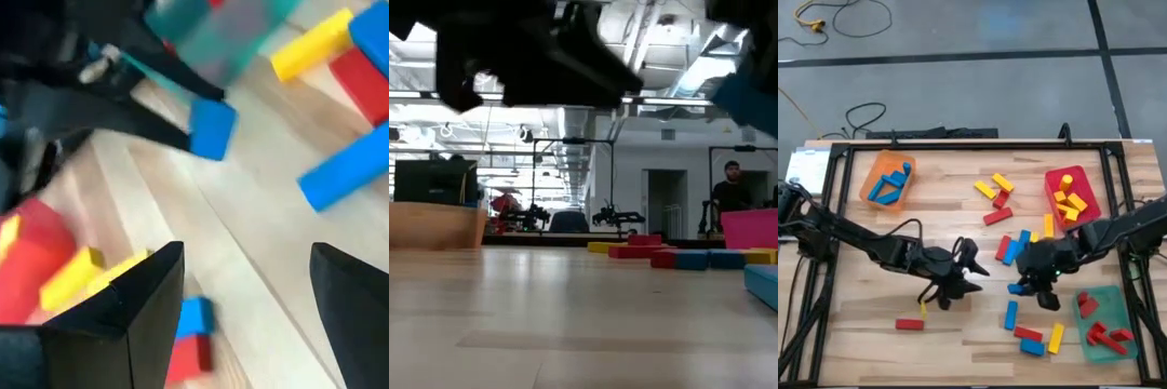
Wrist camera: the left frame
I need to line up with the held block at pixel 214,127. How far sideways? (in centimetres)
About 1.2 centimetres left.
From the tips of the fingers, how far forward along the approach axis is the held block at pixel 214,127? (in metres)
The held block at pixel 214,127: 0.061 metres.
